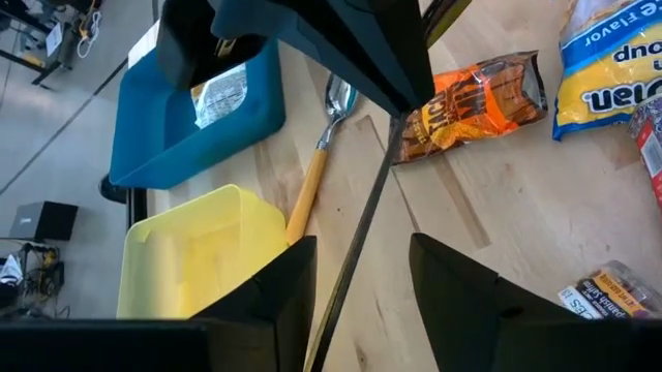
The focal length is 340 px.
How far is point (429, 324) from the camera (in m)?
0.090
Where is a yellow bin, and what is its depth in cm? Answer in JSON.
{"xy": [199, 248], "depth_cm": 40.7}
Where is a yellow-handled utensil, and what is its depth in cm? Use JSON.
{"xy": [341, 93], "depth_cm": 32.9}
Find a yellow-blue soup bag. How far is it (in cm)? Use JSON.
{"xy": [612, 44], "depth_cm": 19.4}
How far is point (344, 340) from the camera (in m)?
0.278
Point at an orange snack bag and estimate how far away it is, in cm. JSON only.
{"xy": [488, 101], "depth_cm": 24.2}
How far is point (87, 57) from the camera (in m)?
3.401
